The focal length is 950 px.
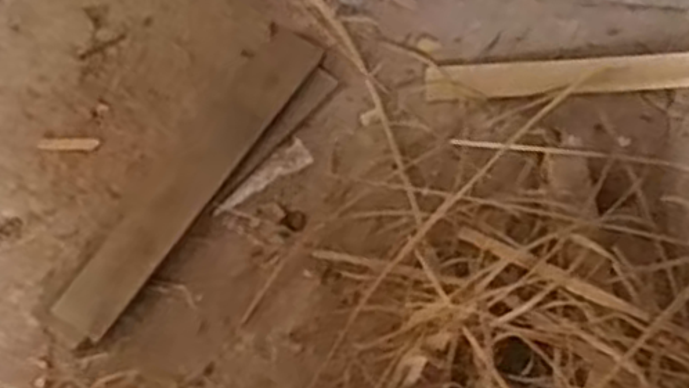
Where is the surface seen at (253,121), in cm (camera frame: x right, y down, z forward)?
(-8.1, -6.6, 87.8)

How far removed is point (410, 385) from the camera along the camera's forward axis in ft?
2.397

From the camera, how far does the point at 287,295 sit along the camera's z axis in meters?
0.813

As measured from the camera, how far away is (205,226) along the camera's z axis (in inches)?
33.21

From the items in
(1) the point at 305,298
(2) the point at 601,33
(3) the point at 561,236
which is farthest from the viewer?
(2) the point at 601,33

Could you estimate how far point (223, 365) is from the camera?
0.791 m

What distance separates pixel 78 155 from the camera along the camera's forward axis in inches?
35.40

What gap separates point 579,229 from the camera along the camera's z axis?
28.24 inches

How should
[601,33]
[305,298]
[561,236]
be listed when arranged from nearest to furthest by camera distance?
[561,236], [305,298], [601,33]

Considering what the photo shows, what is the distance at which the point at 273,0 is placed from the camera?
0.947 meters

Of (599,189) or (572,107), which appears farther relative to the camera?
(572,107)

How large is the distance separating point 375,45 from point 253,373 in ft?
1.078

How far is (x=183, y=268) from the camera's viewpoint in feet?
2.713

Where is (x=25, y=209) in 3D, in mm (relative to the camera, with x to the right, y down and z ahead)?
(-283, 15, 882)

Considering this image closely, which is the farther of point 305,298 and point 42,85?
point 42,85

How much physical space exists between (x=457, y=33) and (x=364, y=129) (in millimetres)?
142

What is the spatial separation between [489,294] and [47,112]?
46.8cm

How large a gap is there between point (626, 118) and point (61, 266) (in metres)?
0.515

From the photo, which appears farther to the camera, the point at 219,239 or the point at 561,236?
the point at 219,239

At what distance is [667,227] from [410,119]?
9.85 inches

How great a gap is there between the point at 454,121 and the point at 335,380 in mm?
262

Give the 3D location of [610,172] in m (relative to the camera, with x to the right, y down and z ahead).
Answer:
(0.218, -0.018, 0.758)

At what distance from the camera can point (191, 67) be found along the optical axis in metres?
0.926
